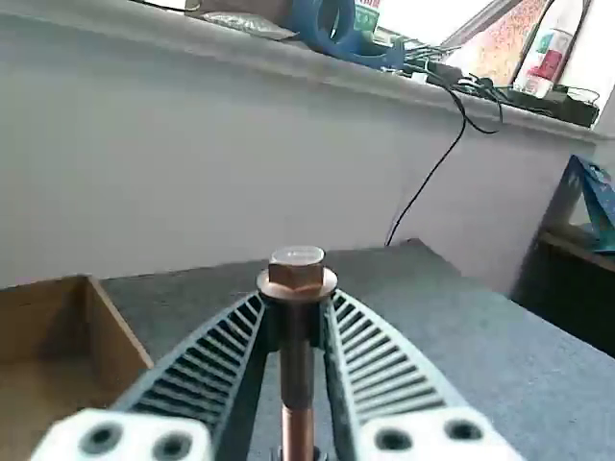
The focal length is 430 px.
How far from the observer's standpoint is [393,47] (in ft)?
1.69

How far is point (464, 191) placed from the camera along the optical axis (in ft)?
2.62

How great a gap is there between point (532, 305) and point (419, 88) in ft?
3.15

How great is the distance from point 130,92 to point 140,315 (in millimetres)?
201

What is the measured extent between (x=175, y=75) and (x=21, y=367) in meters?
0.27

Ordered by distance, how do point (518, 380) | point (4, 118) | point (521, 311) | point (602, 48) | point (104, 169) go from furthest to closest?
1. point (602, 48)
2. point (521, 311)
3. point (518, 380)
4. point (104, 169)
5. point (4, 118)

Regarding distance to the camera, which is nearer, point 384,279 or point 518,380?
point 518,380

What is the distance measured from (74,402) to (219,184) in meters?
0.26

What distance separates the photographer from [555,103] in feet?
2.84

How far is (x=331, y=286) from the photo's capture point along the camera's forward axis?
0.378 ft

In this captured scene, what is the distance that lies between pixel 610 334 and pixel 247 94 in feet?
3.75

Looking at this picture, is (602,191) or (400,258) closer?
(400,258)

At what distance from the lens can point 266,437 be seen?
30.6cm

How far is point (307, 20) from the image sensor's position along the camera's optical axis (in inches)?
17.86

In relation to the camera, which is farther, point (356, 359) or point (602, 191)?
point (602, 191)

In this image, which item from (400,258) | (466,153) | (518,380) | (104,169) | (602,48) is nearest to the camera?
(104,169)

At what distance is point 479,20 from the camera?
1282 millimetres

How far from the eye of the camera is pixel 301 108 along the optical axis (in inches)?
19.72

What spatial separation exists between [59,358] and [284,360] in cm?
27.7

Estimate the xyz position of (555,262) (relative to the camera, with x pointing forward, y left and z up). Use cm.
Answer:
(120.5, -68.6, -9.1)

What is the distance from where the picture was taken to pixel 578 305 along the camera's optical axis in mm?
1173

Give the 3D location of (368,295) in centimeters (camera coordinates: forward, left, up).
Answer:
(55.0, -7.7, -8.3)

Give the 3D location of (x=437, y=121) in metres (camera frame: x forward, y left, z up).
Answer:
(0.663, -0.198, 0.166)
